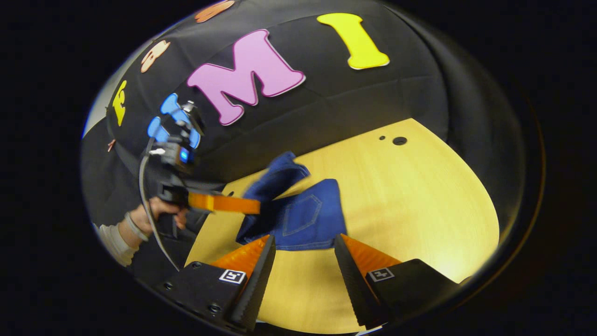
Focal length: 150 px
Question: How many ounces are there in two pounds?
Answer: There are 32 ounces in two pounds.

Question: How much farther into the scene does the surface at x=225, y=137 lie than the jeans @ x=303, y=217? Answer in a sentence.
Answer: The front-to-back separation from the jeans @ x=303, y=217 back to the surface at x=225, y=137 is 23.1 cm.

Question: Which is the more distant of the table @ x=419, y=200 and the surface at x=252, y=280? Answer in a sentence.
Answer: Of the table @ x=419, y=200 and the surface at x=252, y=280, the one farther from the camera is the table @ x=419, y=200.

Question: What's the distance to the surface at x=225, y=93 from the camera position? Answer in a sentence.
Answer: The estimated depth of the surface at x=225, y=93 from the camera is 44.8 cm.

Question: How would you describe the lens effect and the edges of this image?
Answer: Fisheye distortion with dark edges

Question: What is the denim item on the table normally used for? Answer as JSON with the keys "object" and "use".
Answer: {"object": "jeans", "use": "worn as clothing on the legs"}

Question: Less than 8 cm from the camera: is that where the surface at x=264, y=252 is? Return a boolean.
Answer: false

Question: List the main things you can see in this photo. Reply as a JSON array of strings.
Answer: ["folded blue jeans", "light wooden table", "gripper jaws with orange pads", "hand holding a gripper device", "dark backdrop", "colourful letters"]

